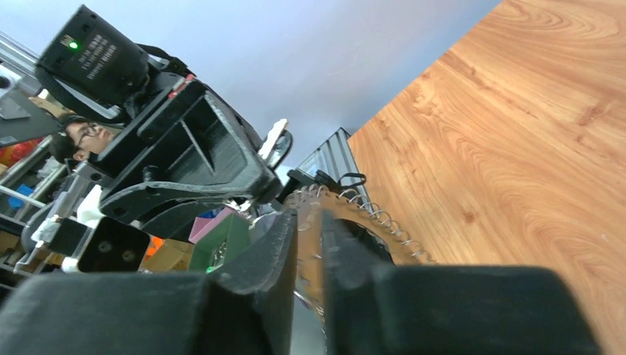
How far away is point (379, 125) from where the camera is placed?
642 millimetres

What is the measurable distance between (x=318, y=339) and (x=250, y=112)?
476mm

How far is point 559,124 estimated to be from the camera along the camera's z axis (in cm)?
36.3

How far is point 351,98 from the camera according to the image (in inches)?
27.49

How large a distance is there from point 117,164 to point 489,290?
0.224 metres

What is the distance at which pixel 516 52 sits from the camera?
1.547 feet

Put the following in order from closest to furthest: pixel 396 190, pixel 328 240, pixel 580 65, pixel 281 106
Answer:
pixel 328 240, pixel 580 65, pixel 396 190, pixel 281 106

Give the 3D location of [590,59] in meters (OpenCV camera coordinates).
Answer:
(0.339, -0.140, 0.378)

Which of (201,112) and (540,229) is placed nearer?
(201,112)

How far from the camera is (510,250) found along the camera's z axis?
33.0cm

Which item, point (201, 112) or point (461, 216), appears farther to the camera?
point (461, 216)

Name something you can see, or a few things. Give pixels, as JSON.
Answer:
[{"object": "keyring", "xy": [365, 217]}]

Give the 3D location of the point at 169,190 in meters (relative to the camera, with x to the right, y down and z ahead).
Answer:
(-0.079, 0.008, 0.177)

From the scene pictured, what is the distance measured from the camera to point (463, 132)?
467mm

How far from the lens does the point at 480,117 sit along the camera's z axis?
45.5cm

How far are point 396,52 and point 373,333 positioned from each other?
26.92 inches

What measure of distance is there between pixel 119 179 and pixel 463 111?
47.2cm

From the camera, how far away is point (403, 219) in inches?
18.18
